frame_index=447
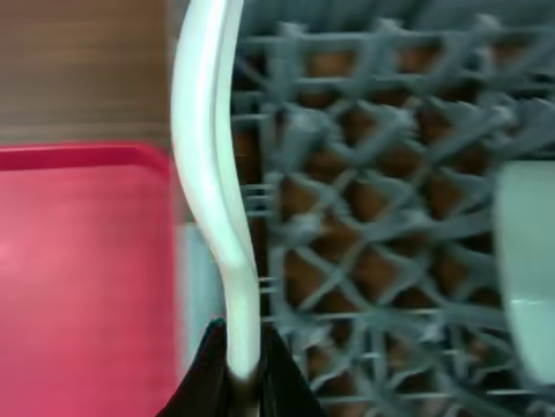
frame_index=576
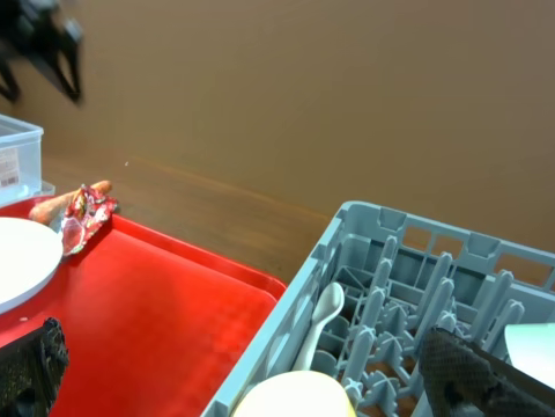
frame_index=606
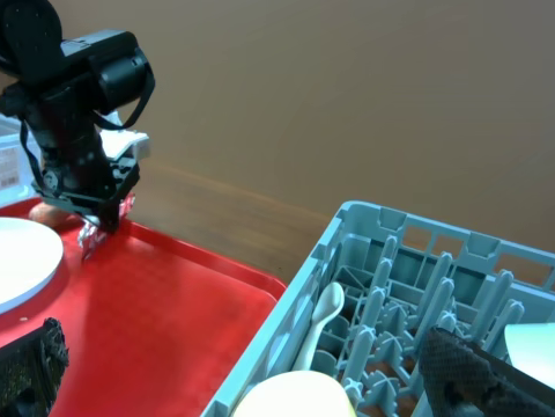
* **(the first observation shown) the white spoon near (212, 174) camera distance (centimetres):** 6.6
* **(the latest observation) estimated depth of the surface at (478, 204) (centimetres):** 56.0
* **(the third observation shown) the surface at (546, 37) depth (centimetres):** 46.9
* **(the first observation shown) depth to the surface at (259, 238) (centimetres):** 26.9
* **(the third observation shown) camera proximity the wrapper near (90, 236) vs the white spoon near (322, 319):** white spoon
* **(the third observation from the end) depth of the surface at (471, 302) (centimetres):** 26.2
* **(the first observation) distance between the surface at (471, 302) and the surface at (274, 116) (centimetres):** 18.8
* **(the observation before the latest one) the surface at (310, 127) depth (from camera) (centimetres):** 61.4
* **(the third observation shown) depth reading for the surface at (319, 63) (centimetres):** 57.3
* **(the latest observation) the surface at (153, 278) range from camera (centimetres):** 41.0
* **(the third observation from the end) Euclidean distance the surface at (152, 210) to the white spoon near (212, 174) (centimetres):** 22.9
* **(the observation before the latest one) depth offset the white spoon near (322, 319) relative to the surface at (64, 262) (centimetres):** -6.1
